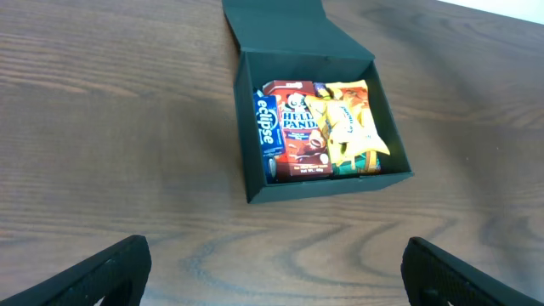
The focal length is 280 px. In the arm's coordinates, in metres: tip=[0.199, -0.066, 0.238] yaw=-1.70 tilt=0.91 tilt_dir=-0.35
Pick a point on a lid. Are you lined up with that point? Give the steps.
Lid: at (278, 25)
Where the gripper would land, going straight down: (212, 269)
Offset right in the image: about 0.063 m
Offset up in the image: about 0.360 m
Image right, in the arm's axes = (cos(yaw), sin(yaw)) = (cos(-1.70), sin(-1.70)) = (-0.129, -0.992)
Image up, in the arm's axes = (-sin(yaw), cos(yaw)) = (0.992, -0.129)
Move = offset right * image right + offset up * image up = 0.063 * (-0.129, -0.992) + 0.360 * (0.992, -0.129) = (0.349, -0.109) m
New position = tip + move = (0.199, -0.066) + (0.349, -0.109) = (0.548, -0.175) m
Length of the move = sqrt(0.349^2 + (-0.109)^2) = 0.366 m
Lined up (within 0.02 m)? 0.366 >= 0.02, so no
